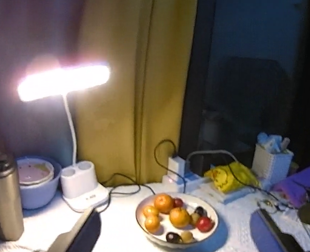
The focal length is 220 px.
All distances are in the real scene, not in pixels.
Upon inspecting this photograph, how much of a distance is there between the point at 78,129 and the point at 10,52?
26.1cm

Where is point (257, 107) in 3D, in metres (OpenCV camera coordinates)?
(0.405, -0.083, 0.809)

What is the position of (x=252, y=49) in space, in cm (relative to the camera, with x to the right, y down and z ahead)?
(35.0, -29.3, 71.6)

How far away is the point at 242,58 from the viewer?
0.703m

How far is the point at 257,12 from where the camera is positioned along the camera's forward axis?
68.4 centimetres

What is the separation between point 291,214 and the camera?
449 mm

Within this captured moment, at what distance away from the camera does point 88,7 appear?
16.25 inches

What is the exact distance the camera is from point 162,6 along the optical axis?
0.451 metres

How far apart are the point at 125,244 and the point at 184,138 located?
37.8 centimetres

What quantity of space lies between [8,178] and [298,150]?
129.7 centimetres

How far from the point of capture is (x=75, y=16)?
436 mm

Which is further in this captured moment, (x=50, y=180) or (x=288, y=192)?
(x=288, y=192)

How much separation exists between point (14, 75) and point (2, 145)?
0.181 metres

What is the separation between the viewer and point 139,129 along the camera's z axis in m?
0.561

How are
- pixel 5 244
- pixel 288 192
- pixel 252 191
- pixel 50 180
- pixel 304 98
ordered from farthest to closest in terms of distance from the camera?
pixel 304 98 → pixel 252 191 → pixel 288 192 → pixel 50 180 → pixel 5 244

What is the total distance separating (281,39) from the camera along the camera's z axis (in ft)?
2.583

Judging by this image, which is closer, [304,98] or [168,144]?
[168,144]
